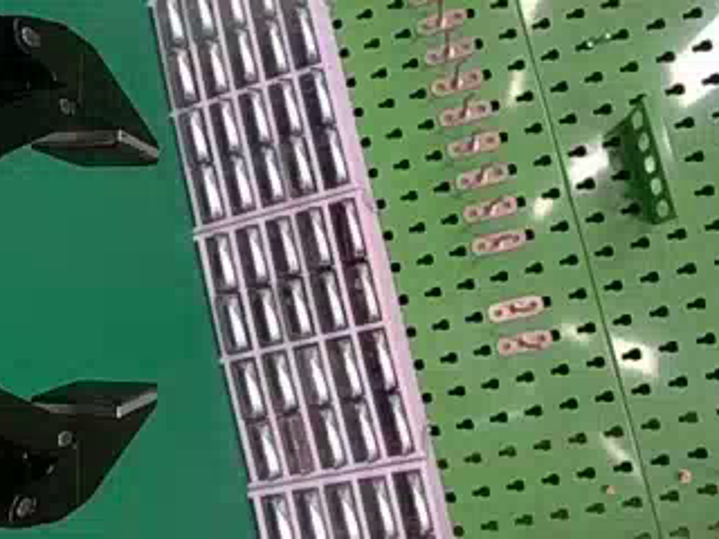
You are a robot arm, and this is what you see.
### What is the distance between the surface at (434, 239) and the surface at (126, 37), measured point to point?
47.8 cm

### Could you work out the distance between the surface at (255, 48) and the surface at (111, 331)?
39.5 cm

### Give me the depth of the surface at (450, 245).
72.1 cm

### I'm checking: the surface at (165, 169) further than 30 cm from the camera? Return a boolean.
True

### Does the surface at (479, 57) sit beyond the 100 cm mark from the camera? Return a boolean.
False

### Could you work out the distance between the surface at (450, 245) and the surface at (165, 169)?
40.3 cm

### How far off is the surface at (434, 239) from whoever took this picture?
72.5 cm

